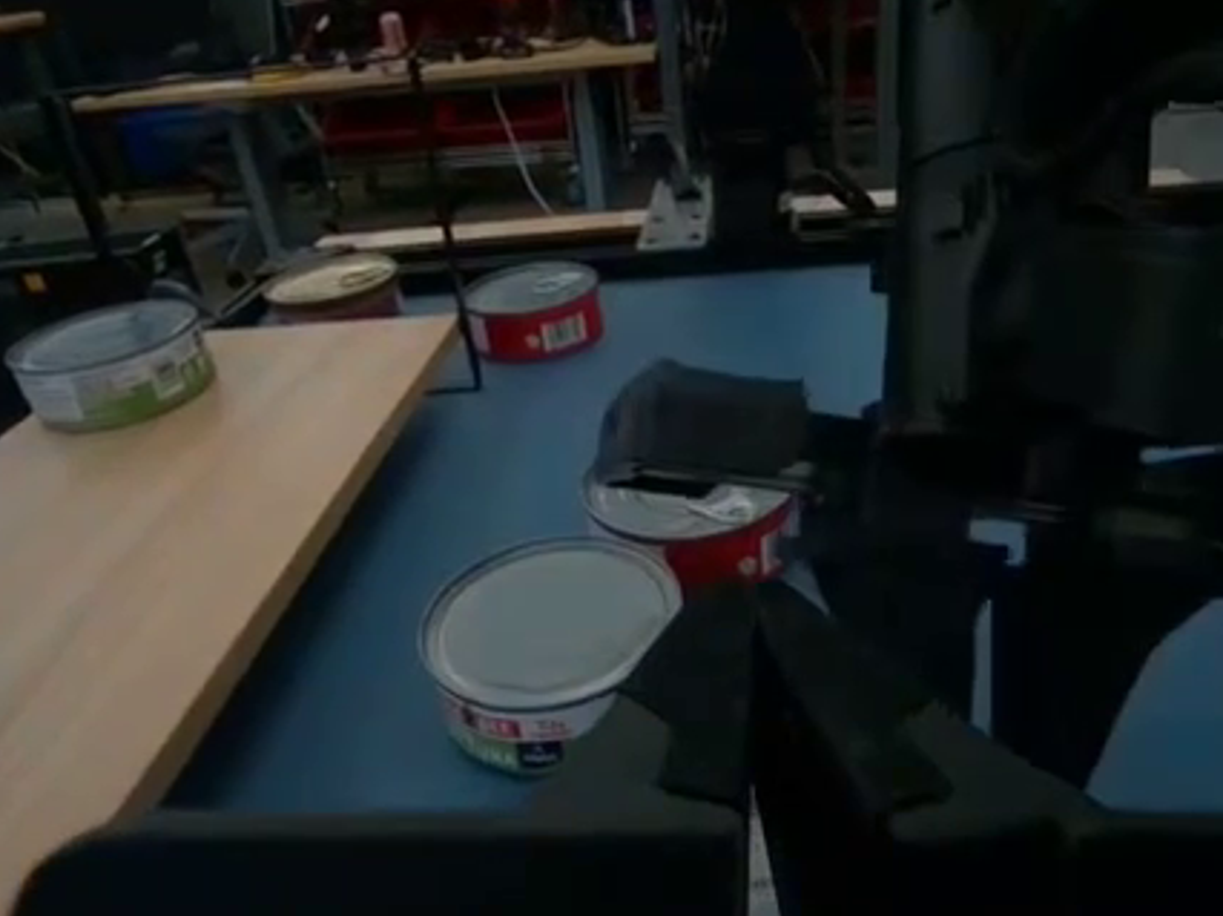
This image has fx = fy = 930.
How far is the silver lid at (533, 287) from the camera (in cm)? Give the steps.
Physical span ≈ 8.2 cm
Endpoints: (465, 299), (595, 277)
Span in the image = √((595 - 465)² + (299 - 277)²) = 132 px
Distance from the camera = focal length × physical span / span in the image = 930 × 8.2 / 132 = 57.8 cm
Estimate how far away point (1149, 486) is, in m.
0.20
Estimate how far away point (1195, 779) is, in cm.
25.7
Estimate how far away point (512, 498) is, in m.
0.42
